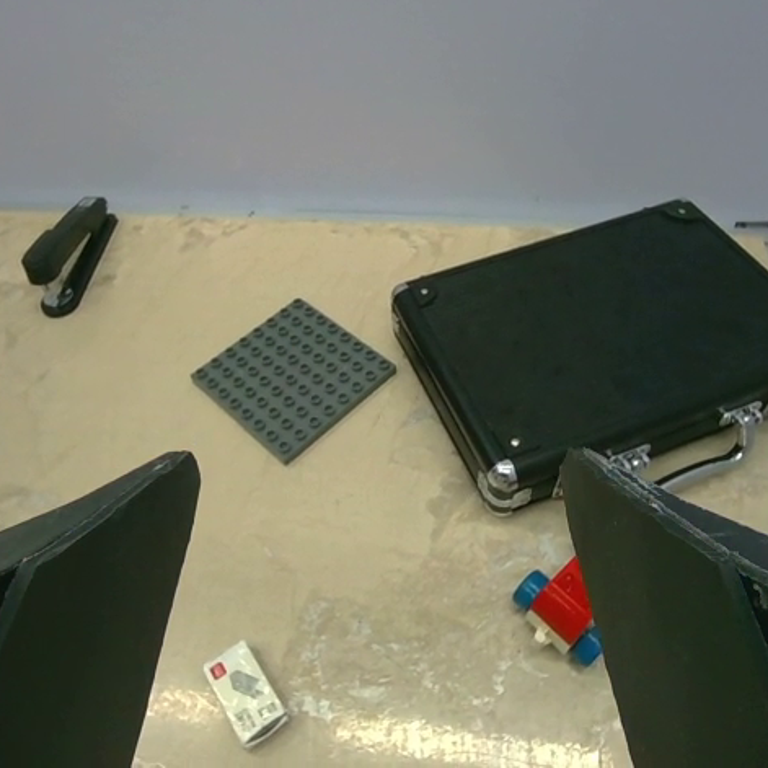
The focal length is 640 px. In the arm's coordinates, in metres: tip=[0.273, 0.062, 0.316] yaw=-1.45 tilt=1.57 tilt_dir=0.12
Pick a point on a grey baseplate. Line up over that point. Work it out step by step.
Grey baseplate: at (299, 372)
Going straight down, the gripper lands at: (420, 739)
Error right in the image ≈ -0.093 m
Error up in the image ≈ 0.280 m
Image right, in the arm's axes = (cos(yaw), sin(yaw)) = (cos(-1.45), sin(-1.45)) = (0.121, -0.993)
Image up, in the arm's axes = (-sin(yaw), cos(yaw)) = (0.993, 0.121)
Move = error right × image right + error up × image up = -0.093 × (0.121, -0.993) + 0.280 × (0.993, 0.121) = (0.267, 0.126) m
Goal = tip + move = (0.273, 0.062) + (0.267, 0.126) = (0.540, 0.188) m
Length of the move = √(0.267² + 0.126²) = 0.295 m
Lined up before the move (within 0.02 m)? 0.295 ≥ 0.02, so no
